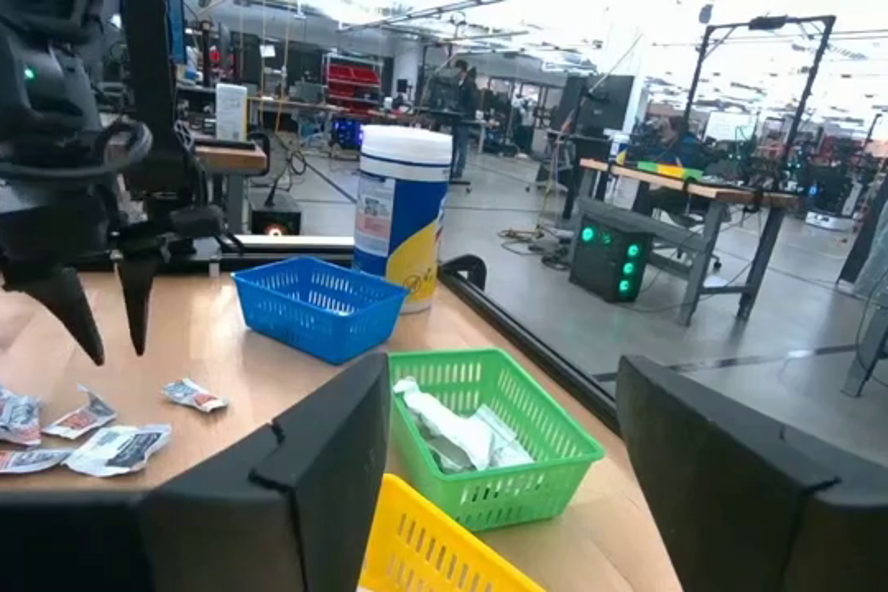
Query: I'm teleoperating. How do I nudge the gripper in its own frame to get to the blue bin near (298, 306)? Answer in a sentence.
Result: It's 0.156 m left, 0.135 m down and 0.387 m forward in the gripper's frame.
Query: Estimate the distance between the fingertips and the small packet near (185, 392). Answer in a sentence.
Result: Right now, the small packet near (185, 392) is 0.409 m from the gripper tips.
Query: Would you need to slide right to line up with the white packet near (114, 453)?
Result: Nope.
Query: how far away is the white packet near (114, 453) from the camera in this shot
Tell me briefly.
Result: The white packet near (114, 453) sits 0.359 m from the camera.
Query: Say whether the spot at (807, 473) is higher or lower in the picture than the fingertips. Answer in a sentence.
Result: The spot at (807, 473) is lower in the picture.
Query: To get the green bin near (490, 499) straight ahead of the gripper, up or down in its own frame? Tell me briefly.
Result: Move the gripper down.
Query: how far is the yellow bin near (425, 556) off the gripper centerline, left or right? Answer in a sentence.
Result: The lateral offset of the yellow bin near (425, 556) from the gripper fingertips is 0.022 m left.
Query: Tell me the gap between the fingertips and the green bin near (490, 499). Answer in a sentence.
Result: Right now, the green bin near (490, 499) is 0.251 m from the gripper tips.
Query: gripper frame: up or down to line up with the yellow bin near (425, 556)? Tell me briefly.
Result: Shift down.
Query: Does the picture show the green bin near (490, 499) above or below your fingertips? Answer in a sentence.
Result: The green bin near (490, 499) appears below the fingertips in the picture.
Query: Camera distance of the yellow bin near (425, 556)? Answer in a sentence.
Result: The yellow bin near (425, 556) appears at a camera distance of 0.266 m.
